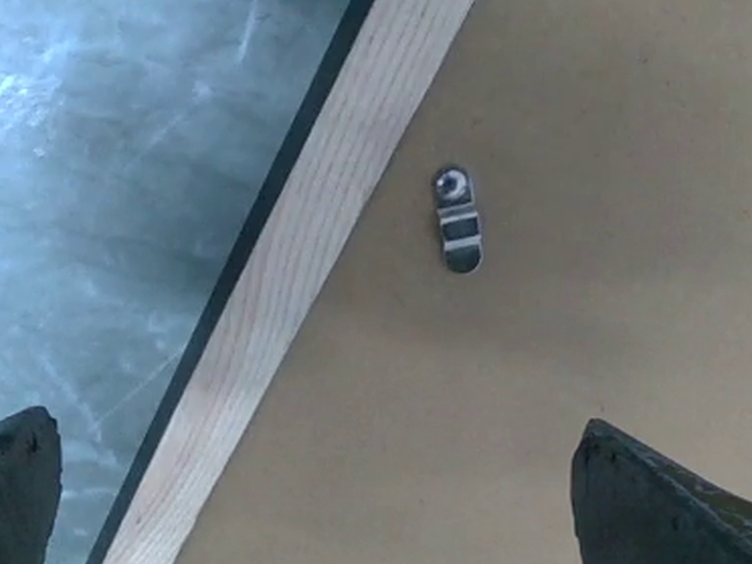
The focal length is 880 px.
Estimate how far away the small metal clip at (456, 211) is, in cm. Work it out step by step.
Real span ≈ 2.4 cm
Edges: (451, 165), (465, 274)
Apparent span = √((465 − 451)² + (274 − 165)²) = 110 px
Distance = focal length × real span ÷ apparent span = 880 × 2.4 ÷ 110 = 19.2 cm
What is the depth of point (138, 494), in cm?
21.7
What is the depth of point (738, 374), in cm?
21.4
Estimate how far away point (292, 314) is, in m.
0.19
